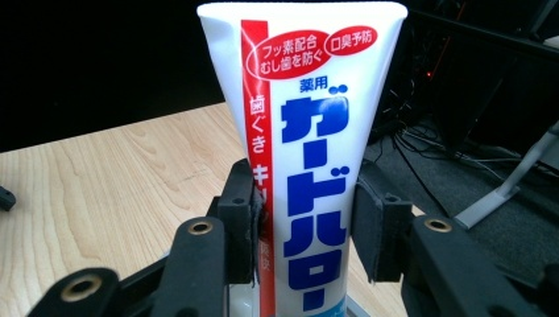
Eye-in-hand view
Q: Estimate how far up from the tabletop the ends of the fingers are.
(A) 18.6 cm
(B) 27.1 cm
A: A
